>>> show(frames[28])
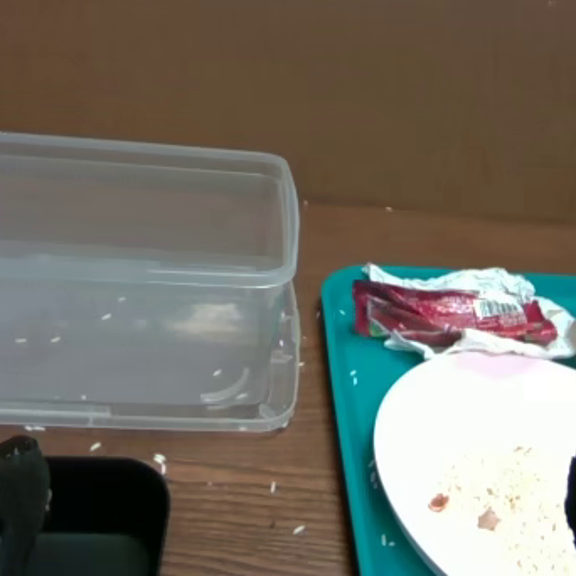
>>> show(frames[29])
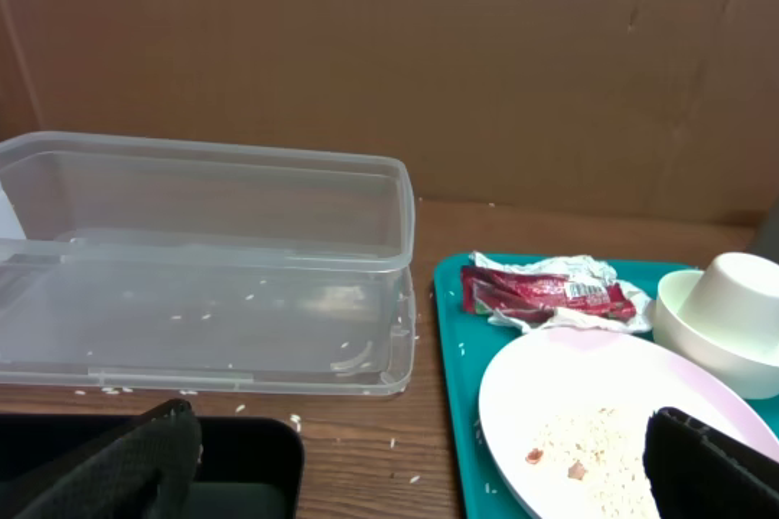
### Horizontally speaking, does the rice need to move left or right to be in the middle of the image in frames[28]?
left

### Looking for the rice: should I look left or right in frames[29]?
right

